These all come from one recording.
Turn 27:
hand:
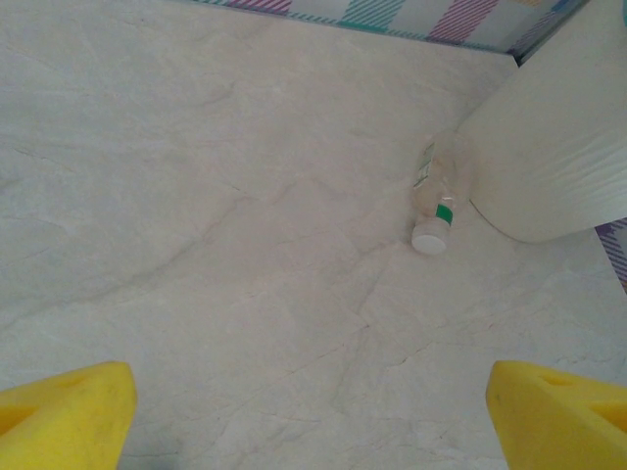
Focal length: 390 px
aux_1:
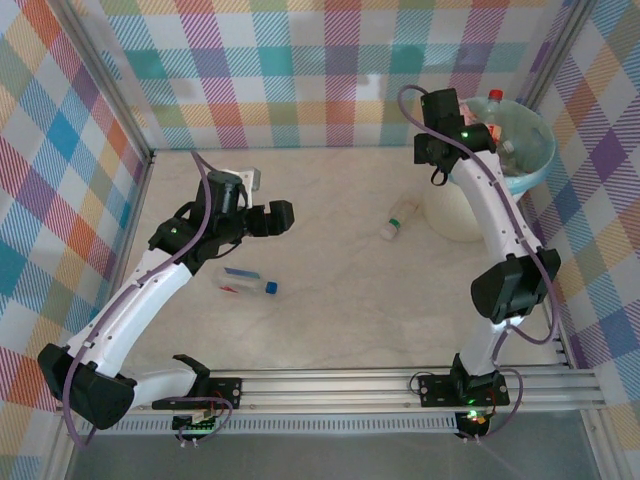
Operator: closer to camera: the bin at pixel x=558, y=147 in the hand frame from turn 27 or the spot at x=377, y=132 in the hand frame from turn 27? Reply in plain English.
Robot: Depth-wise, of the bin at pixel x=558, y=147 in the hand frame from turn 27 and the spot at x=377, y=132 in the hand frame from turn 27, the nearer is the bin at pixel x=558, y=147 in the hand frame from turn 27.
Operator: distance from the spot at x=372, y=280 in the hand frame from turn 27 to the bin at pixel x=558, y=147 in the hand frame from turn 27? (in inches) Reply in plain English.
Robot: The vector from the spot at x=372, y=280 in the hand frame from turn 27 to the bin at pixel x=558, y=147 in the hand frame from turn 27 has a length of 10 inches.
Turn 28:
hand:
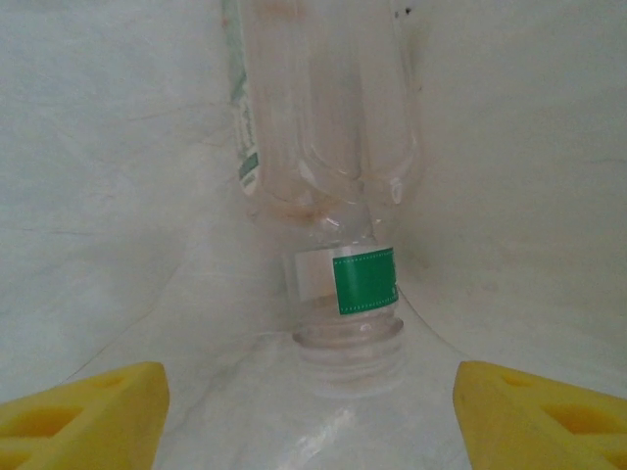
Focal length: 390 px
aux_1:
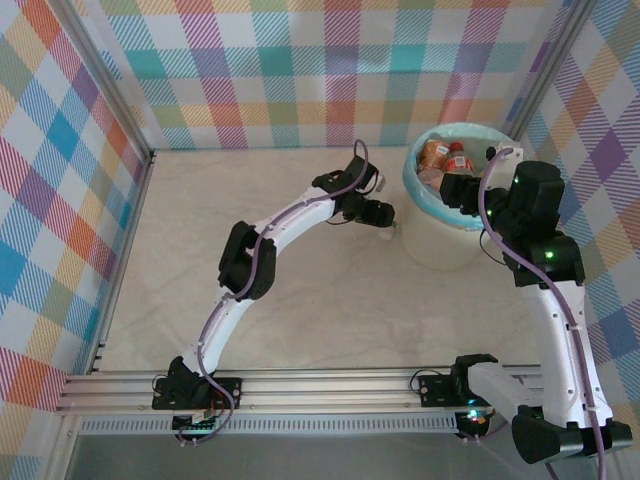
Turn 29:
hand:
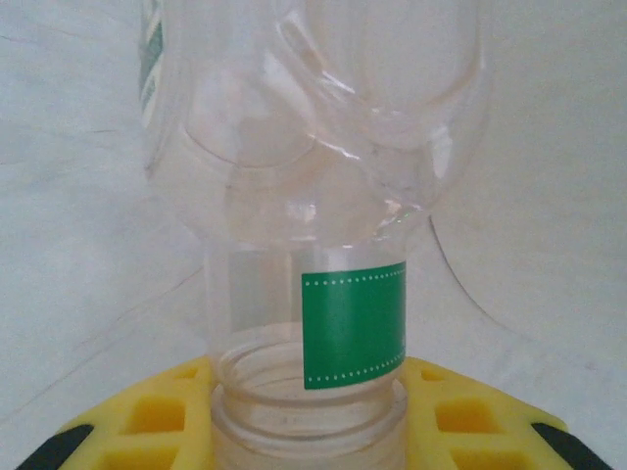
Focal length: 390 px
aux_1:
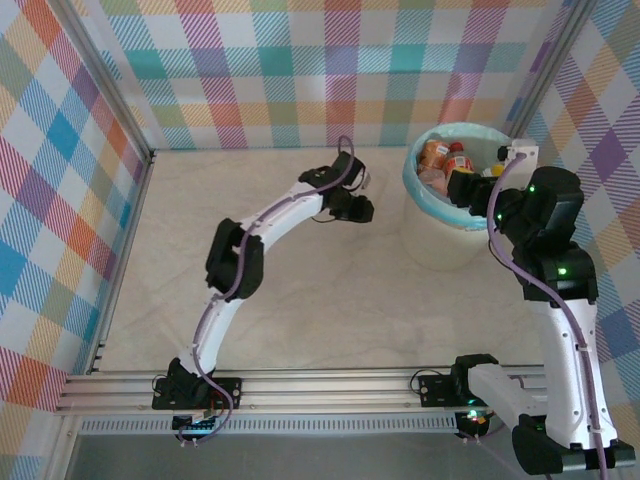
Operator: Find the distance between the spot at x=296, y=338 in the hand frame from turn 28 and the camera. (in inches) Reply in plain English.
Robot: From the lens, the spot at x=296, y=338 in the hand frame from turn 28 is about 6 inches away.
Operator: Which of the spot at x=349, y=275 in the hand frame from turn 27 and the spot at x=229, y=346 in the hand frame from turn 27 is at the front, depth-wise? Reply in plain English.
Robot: Between the spot at x=229, y=346 in the hand frame from turn 27 and the spot at x=349, y=275 in the hand frame from turn 27, the nearer to the camera turns out to be the spot at x=229, y=346 in the hand frame from turn 27.
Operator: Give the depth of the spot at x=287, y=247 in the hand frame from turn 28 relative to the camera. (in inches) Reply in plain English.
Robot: From the lens, the spot at x=287, y=247 in the hand frame from turn 28 is about 6 inches away.
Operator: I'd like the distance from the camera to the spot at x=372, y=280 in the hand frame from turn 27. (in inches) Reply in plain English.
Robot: The camera depth at the spot at x=372, y=280 in the hand frame from turn 27 is 17 inches.
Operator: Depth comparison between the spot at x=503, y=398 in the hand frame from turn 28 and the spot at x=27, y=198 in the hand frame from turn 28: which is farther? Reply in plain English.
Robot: Comparing the spot at x=27, y=198 in the hand frame from turn 28 and the spot at x=503, y=398 in the hand frame from turn 28, the more distant object is the spot at x=27, y=198 in the hand frame from turn 28.
